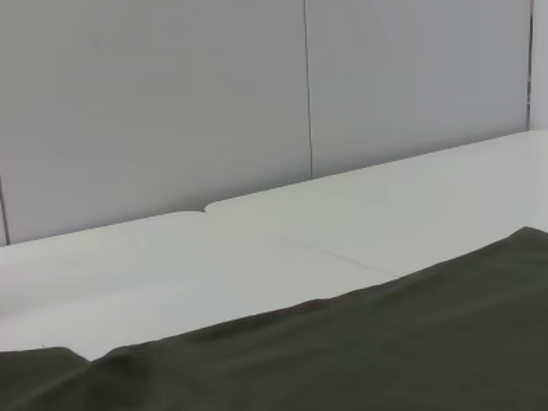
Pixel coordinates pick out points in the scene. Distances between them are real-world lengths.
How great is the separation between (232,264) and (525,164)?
1.597 feet

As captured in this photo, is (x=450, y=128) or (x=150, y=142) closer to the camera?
(x=150, y=142)

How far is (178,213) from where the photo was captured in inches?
37.28

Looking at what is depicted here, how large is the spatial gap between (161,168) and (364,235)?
265 millimetres

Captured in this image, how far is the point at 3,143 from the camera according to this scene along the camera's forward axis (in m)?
0.84

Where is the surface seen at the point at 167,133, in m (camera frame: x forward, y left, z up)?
(0.944, 0.120, 0.081)

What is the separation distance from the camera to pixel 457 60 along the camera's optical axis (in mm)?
1182

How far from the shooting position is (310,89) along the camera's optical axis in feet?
3.45

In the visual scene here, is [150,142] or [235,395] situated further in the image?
[150,142]

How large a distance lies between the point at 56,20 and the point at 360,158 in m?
0.45

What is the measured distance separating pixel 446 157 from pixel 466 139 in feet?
0.31

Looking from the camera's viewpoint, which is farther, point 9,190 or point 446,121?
point 446,121

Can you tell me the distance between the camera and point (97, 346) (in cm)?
58.5

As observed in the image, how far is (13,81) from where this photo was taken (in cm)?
83.3

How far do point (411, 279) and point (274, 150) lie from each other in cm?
40.5

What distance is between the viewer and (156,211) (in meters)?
0.95

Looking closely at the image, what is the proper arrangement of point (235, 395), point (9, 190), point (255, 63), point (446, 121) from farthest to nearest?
point (446, 121), point (255, 63), point (9, 190), point (235, 395)

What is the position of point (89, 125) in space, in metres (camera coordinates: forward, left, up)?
(0.888, 0.195, 0.085)

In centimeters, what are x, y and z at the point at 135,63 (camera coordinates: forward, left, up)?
(90.6, 15.0, 15.3)

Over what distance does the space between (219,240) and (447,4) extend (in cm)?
53.7

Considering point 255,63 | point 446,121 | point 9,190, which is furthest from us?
point 446,121

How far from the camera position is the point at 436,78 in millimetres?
1168

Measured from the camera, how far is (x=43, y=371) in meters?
0.54
